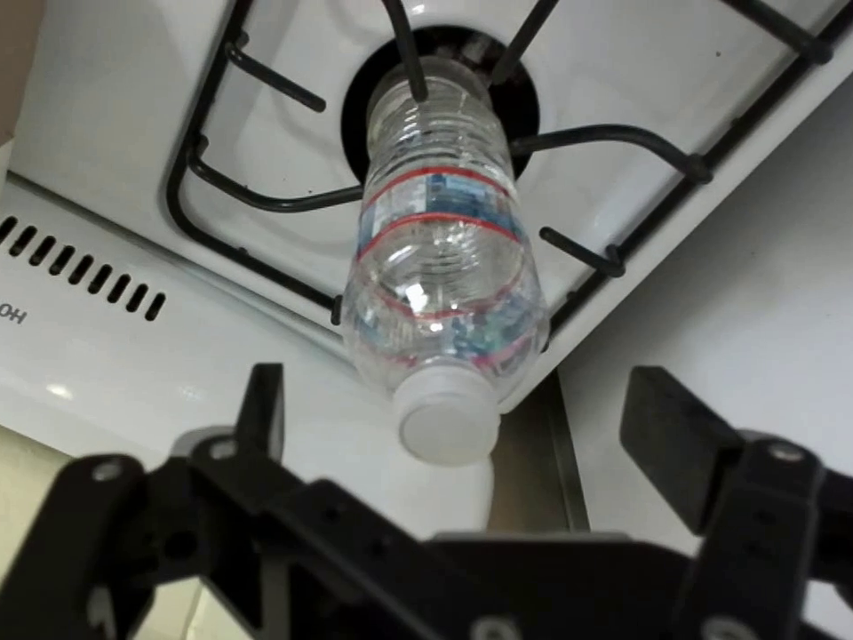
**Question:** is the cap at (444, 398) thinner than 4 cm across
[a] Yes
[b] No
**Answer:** a

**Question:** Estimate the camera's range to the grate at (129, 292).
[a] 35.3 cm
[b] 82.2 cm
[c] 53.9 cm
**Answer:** a

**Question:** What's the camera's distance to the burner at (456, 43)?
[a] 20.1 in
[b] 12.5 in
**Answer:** b

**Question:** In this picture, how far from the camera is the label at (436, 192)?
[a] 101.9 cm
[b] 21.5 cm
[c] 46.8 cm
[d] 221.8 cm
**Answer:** b

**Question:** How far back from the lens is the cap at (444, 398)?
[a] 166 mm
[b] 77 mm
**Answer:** a

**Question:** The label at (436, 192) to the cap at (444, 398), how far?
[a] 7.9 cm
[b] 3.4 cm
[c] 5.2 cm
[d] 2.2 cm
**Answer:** a

